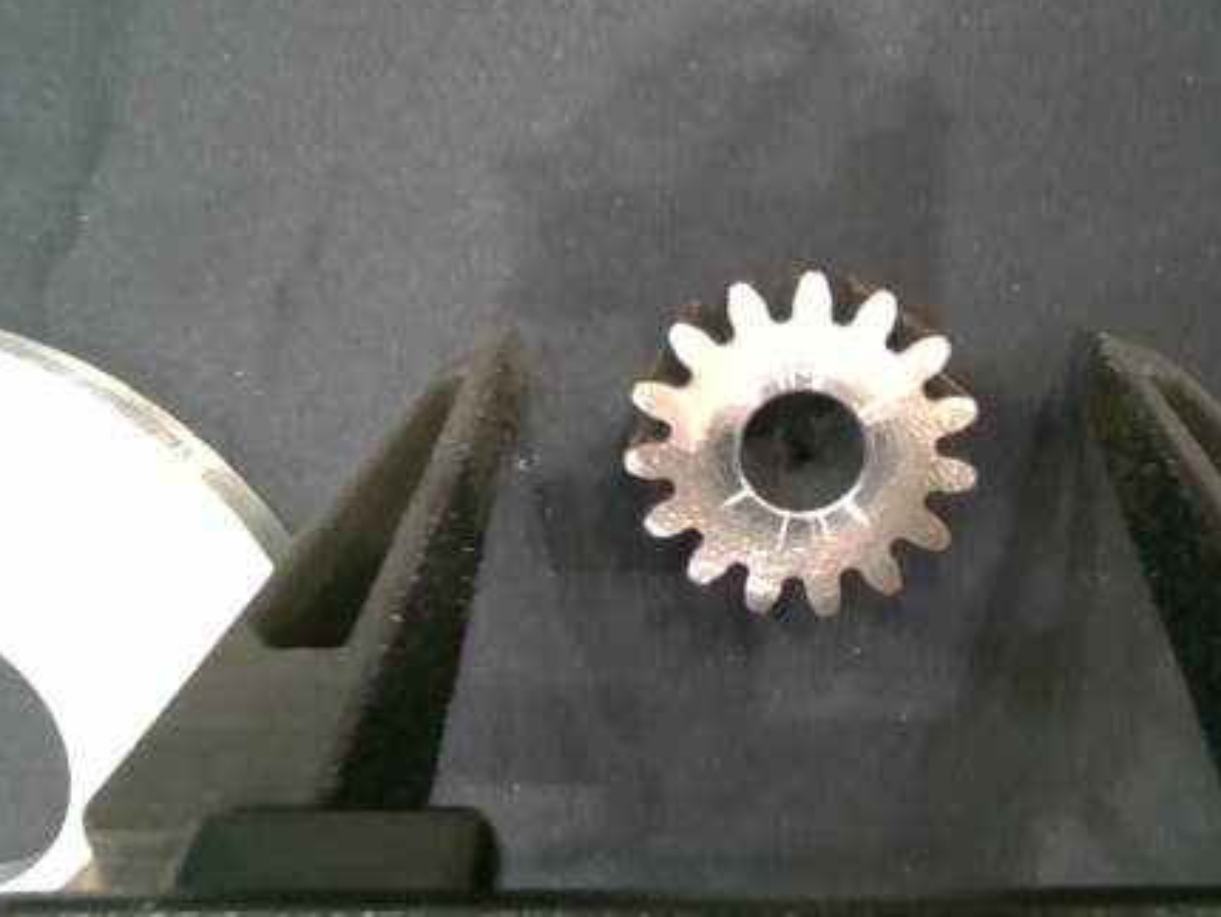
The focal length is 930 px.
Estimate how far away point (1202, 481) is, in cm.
9.3
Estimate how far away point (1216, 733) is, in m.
0.090
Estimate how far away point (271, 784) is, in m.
0.065
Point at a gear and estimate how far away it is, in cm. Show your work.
Position in the image: (805, 361)
Opposite edges: (640, 444), (935, 444)
Apparent span = 935 − 640 = 295 px
Real span ≈ 3.5 cm
Depth = focal length × real span ÷ apparent span = 930 × 3.5 ÷ 295 = 11.0 cm
